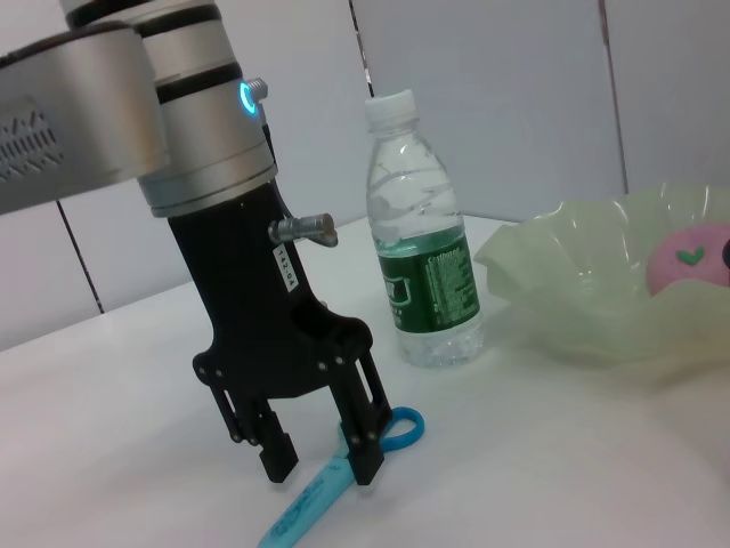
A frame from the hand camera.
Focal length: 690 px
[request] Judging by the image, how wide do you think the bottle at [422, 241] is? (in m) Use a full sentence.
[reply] The bottle at [422, 241] measures 0.06 meters across.
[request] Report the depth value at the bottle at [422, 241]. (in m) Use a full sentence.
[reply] Looking through the camera, the bottle at [422, 241] is about 0.43 meters away.
